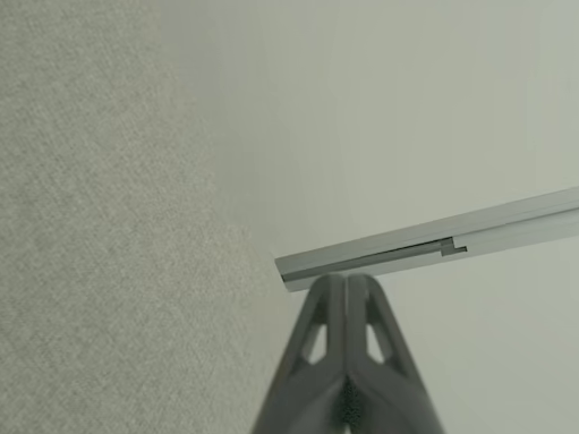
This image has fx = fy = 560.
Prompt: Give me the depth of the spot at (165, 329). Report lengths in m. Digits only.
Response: 0.261

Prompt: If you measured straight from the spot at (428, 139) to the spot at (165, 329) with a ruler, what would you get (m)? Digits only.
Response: 0.489

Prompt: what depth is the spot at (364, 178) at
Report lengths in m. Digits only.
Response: 0.706

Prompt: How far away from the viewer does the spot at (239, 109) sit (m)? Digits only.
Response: 0.699

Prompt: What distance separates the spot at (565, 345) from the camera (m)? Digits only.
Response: 0.678

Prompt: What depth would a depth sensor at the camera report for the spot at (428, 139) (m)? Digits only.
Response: 0.669

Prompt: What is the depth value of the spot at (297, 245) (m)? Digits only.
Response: 0.753

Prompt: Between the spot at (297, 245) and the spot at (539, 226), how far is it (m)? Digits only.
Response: 0.316

